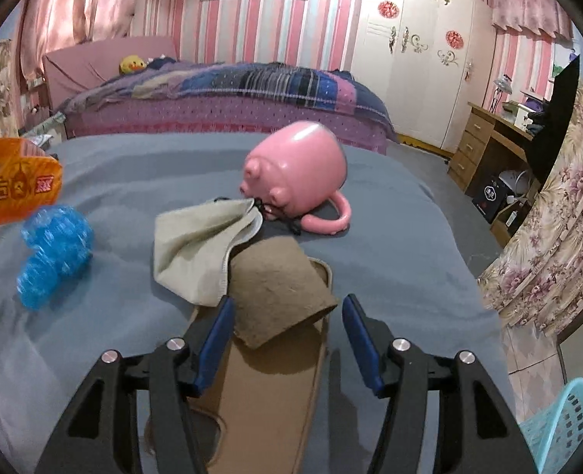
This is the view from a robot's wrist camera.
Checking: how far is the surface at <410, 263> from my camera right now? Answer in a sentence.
The estimated depth of the surface at <410, 263> from the camera is 181 mm.
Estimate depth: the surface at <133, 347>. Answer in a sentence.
In camera coordinates, the surface at <133, 347> has a depth of 106 mm.
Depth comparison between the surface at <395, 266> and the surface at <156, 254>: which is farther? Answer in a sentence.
Between the surface at <395, 266> and the surface at <156, 254>, the greater distance from the camera belongs to the surface at <395, 266>.
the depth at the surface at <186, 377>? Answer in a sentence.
The surface at <186, 377> has a depth from the camera of 61 mm.
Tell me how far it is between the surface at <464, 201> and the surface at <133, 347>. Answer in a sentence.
From the surface at <464, 201> to the surface at <133, 347> it is 2008 mm.
